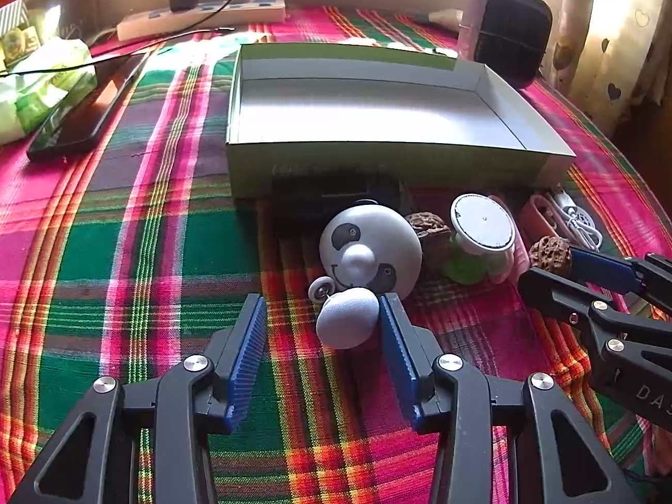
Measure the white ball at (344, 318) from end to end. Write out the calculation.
Actual size ≈ 2.2 cm
Endpoints: (317, 318), (377, 318)
Size in the image = 377 - 317 = 60 px
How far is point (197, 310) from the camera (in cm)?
12.4
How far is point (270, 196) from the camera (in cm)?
16.7
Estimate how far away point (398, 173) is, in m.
0.164
